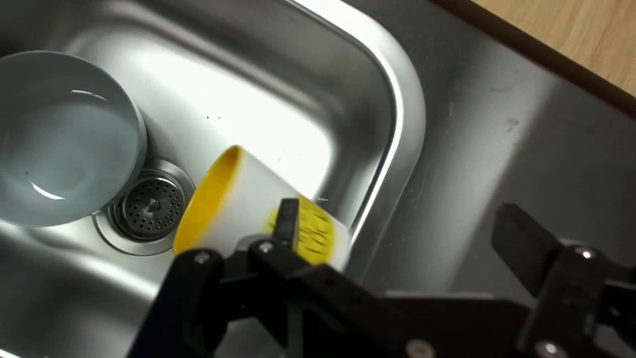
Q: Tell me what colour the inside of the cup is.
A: The inside of the cup is yellow.
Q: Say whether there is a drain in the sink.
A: Yes, there is.
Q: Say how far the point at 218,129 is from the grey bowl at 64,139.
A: Best guess: 17.2 centimetres.
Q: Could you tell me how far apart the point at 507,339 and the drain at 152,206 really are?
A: My estimate is 42.4 centimetres.
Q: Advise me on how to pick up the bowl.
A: Grip it gently by the rim.
